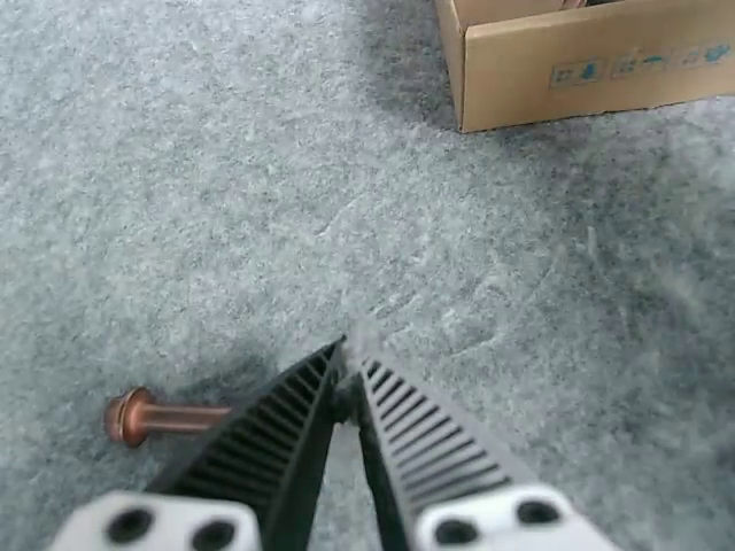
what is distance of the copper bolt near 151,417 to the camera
The depth is 18.4 cm.

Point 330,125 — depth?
I'd say 24.2 cm.

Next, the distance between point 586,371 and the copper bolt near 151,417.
It's about 15.3 cm.

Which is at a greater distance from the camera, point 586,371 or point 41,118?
Probably point 41,118.

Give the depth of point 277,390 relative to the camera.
Maybe 11.6 cm.

